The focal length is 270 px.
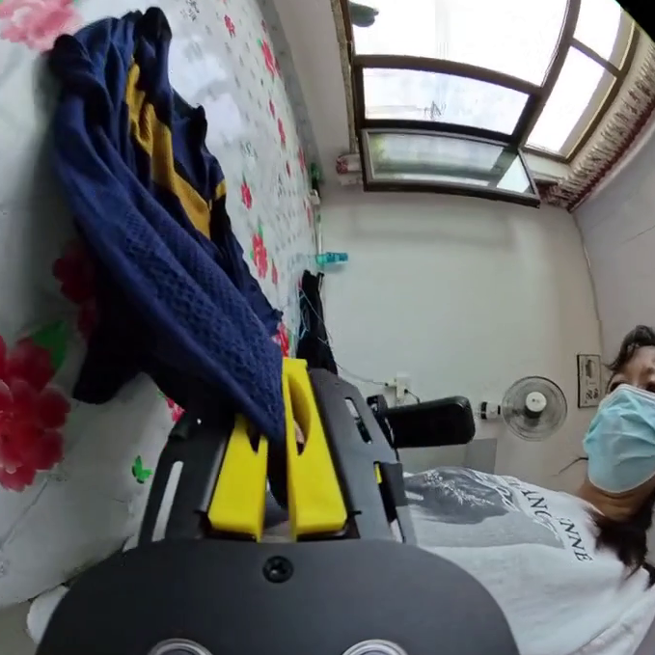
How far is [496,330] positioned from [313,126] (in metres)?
2.096

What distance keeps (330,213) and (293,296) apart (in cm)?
135.0

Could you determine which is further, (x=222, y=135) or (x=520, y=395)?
(x=520, y=395)

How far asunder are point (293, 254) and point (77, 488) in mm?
1295

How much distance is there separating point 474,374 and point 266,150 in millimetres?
1994

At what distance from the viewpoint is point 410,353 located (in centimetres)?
203.3

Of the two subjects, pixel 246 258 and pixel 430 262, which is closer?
pixel 246 258

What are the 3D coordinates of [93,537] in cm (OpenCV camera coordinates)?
(-24.7, 22.4, 15.9)

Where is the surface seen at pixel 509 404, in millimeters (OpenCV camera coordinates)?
(1414, 535, 1781)

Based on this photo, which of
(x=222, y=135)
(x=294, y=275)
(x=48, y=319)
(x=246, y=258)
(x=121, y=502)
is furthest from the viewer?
(x=294, y=275)

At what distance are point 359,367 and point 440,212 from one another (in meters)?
1.482

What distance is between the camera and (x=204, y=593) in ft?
0.104

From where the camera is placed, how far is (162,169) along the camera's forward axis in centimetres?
31.6

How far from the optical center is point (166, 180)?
0.326m

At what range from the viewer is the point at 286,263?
3.840 ft

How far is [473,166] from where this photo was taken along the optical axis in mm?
2039

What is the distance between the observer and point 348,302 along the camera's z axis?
216.8 cm

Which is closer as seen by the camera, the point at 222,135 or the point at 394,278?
the point at 222,135

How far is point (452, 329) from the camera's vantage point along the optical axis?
202.5 centimetres

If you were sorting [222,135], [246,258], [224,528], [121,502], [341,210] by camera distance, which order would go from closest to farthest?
[224,528] < [121,502] < [222,135] < [246,258] < [341,210]

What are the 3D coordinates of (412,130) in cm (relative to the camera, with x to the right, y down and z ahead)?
(74.9, -162.9, 190.7)

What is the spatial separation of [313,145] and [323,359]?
1765 millimetres

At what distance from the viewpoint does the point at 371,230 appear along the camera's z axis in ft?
7.306
